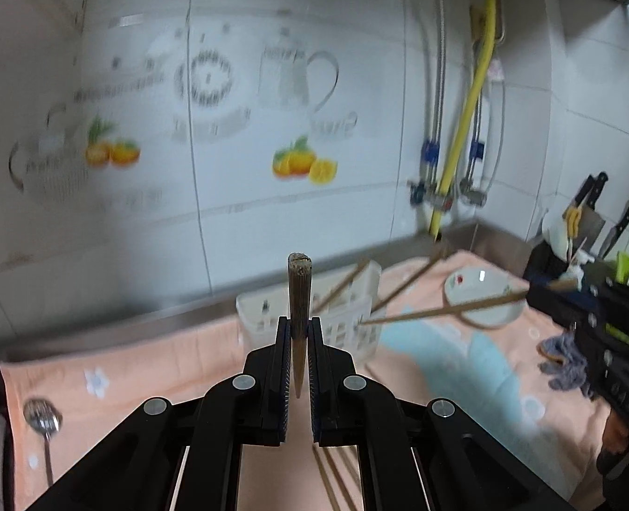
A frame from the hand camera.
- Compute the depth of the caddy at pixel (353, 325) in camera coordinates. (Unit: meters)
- around 0.343 m
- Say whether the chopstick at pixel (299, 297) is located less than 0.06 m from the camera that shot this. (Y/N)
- N
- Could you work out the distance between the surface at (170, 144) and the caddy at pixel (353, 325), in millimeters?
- around 302 mm
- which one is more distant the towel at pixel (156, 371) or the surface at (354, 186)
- the surface at (354, 186)
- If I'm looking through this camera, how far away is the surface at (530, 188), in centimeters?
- around 51.4 cm
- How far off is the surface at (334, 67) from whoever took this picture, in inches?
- around 12.9 in
